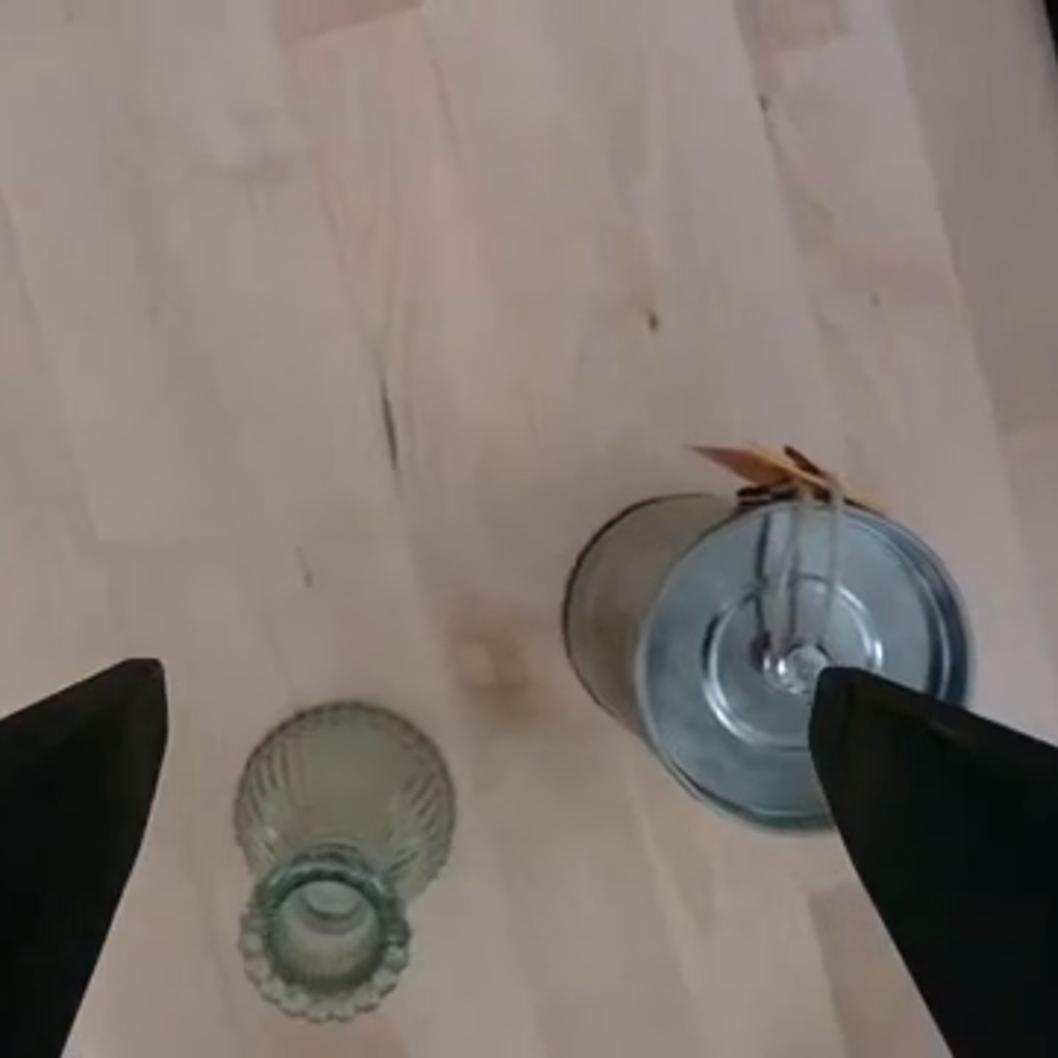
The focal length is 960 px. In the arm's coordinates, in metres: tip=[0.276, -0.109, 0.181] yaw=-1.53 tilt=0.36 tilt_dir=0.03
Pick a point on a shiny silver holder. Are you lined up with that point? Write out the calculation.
Shiny silver holder: pixel (786, 653)
Where the gripper would land: (430, 609)
Error right in the picture ~ 0.078 m
Error up in the picture ~ -0.006 m
Picture right, in the arm's axes = (cos(yaw), sin(yaw)) = (cos(-1.53), sin(-1.53)) = (0.041, -0.999)
Picture up, in the arm's axes = (-sin(yaw), cos(yaw)) = (0.999, 0.041)
Move = error right * picture right + error up * picture up = 0.078 * (0.041, -0.999) + (-0.006) * (0.999, 0.041) = (-0.003, -0.078) m
Target = tip + move = (0.276, -0.109) + (-0.003, -0.078) = (0.273, -0.187) m
Length of the move = sqrt((-0.003)**2 + (-0.078)**2) = 0.078 m
Lined up (within 0.02 m)? 0.078 >= 0.02, so no
